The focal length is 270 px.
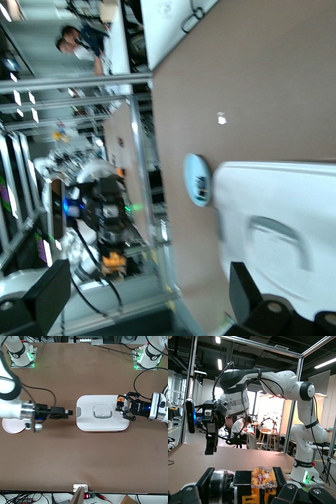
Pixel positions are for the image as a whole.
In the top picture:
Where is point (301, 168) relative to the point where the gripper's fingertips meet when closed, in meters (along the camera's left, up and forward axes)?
(-0.150, 0.060, 0.118)

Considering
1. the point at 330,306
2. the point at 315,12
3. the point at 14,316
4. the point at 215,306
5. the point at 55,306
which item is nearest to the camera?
the point at 14,316

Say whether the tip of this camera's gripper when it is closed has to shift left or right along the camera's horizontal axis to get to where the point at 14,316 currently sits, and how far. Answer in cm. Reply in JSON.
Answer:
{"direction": "left", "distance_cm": 4.8}

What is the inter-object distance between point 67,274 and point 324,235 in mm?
240

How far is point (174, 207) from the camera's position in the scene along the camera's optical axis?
1322 mm

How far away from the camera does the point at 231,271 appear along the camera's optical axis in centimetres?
14.0

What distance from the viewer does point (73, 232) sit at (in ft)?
1.815

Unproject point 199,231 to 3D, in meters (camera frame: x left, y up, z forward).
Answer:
(-0.124, -0.246, 1.051)

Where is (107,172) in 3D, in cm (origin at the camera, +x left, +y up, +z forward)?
(13.6, -1.0, 61.3)

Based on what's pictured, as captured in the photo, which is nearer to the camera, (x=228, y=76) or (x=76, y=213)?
(x=76, y=213)

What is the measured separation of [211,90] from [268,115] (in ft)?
0.881

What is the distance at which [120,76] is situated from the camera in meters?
1.322

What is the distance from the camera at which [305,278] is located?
30.4 centimetres

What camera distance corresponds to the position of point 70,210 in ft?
1.739

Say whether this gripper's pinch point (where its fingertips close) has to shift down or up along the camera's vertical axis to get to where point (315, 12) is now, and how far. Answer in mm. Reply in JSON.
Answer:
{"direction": "up", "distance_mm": 305}

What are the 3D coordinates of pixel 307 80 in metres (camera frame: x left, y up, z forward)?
(-0.238, 0.148, 0.456)

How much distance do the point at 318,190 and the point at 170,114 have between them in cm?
95.3

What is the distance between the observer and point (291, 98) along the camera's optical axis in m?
0.498

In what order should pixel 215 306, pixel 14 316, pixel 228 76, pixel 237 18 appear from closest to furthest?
pixel 14 316 < pixel 237 18 < pixel 228 76 < pixel 215 306

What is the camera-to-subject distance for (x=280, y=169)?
1.035 ft

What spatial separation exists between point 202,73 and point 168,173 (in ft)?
1.983

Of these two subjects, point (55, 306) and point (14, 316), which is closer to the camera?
point (14, 316)

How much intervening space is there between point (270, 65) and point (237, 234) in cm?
34.0

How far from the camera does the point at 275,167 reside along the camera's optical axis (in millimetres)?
325

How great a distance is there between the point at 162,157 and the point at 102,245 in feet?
3.002

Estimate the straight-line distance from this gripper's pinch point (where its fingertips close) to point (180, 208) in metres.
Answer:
1.096
